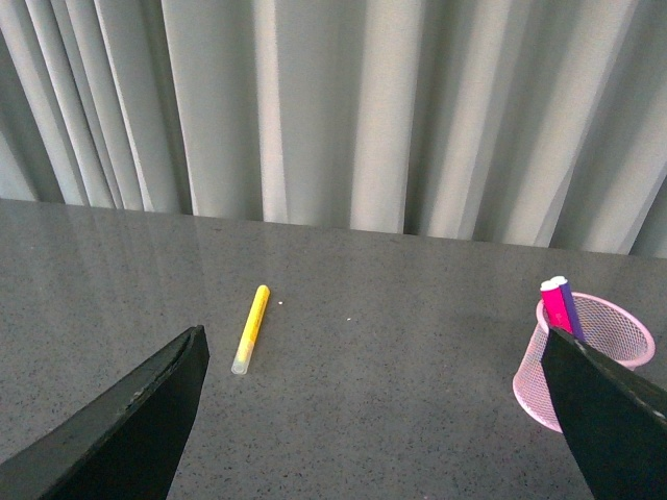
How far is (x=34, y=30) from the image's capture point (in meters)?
0.552

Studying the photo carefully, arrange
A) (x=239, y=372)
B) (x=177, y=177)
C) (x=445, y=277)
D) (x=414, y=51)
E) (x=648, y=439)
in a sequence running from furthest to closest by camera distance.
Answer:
(x=177, y=177), (x=445, y=277), (x=414, y=51), (x=239, y=372), (x=648, y=439)

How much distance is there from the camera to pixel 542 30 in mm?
532

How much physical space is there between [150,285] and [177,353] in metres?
0.492

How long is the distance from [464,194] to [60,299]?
560 mm

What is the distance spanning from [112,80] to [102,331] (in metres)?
0.354

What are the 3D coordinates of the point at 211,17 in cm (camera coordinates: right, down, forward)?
(-16.0, -31.2, 53.8)

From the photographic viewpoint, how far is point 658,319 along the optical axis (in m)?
0.519

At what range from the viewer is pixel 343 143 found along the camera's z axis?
0.632 metres

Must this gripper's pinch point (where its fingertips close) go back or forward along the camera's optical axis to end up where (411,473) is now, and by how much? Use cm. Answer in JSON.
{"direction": "forward", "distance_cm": 23.2}

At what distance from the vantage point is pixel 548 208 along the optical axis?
61.8 cm

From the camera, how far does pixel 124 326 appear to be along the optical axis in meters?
0.466

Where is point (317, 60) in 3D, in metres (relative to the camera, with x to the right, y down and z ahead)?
(-0.022, -0.263, 0.556)

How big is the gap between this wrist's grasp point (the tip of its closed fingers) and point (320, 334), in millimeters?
370

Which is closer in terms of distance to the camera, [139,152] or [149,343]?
[149,343]

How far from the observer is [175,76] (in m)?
0.552

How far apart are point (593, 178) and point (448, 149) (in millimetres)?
235

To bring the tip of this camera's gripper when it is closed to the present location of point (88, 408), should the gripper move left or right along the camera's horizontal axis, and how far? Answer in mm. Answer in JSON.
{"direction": "left", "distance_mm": 51}

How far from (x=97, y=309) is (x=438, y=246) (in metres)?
0.479

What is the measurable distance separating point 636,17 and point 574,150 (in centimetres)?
16.6

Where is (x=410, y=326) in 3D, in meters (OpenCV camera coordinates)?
(0.089, 0.081, 0.483)

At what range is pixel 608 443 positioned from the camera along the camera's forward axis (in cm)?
7.9

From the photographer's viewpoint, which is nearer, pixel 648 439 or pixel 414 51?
pixel 648 439

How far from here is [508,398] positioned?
0.401 m

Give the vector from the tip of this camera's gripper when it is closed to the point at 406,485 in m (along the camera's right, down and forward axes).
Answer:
(0.049, 0.159, 0.222)

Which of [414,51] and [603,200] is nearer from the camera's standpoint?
[414,51]

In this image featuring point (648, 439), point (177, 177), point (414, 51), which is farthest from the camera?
point (177, 177)
